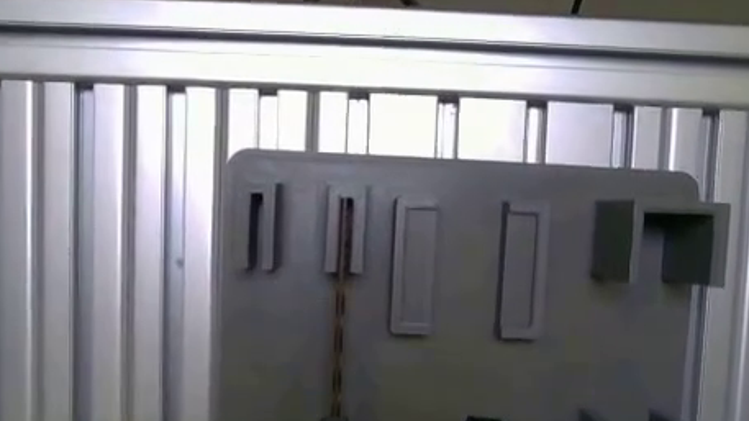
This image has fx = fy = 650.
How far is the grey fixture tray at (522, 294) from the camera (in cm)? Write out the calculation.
True span ≈ 20.7 cm
Edges: (219, 371), (682, 394)
Span in the image = √((682 - 219)² + (394 - 371)²) = 464 px
Depth = focal length · true span / span in the image = 650 · 20.7 / 464 = 29.0 cm
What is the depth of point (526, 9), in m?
1.040
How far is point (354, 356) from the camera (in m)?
0.283
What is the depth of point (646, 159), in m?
0.289
